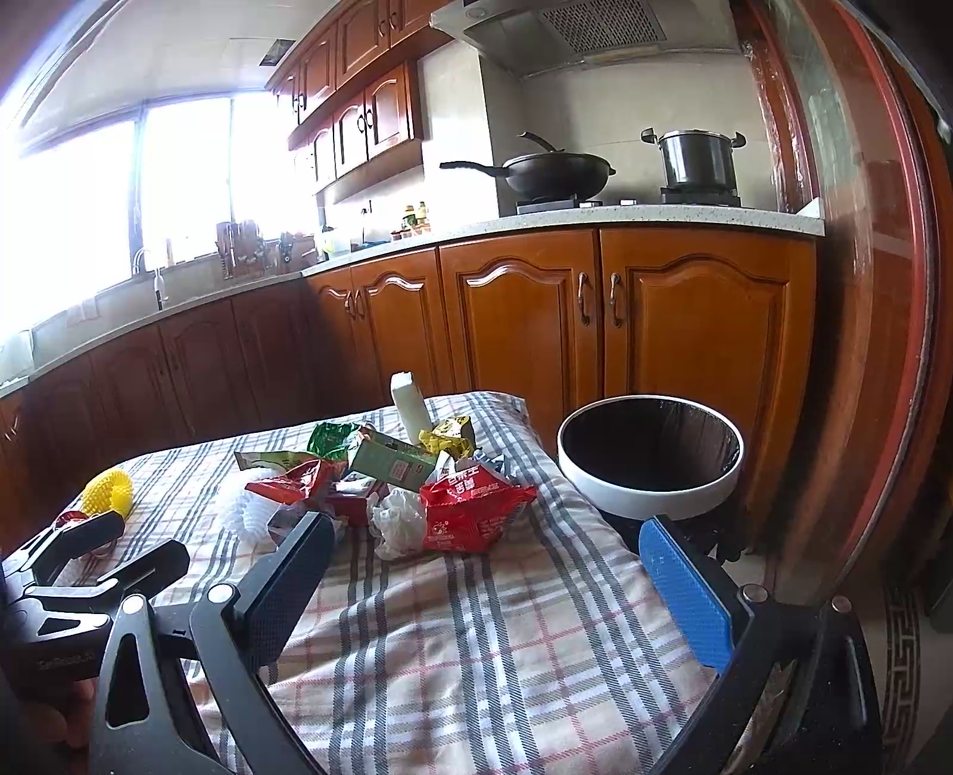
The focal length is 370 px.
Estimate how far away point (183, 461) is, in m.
0.454
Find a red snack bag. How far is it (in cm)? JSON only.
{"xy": [468, 507], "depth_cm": 24.2}
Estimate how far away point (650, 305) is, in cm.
66.4
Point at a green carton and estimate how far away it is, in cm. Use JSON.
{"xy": [379, 456], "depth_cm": 31.7}
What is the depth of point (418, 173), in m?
1.532
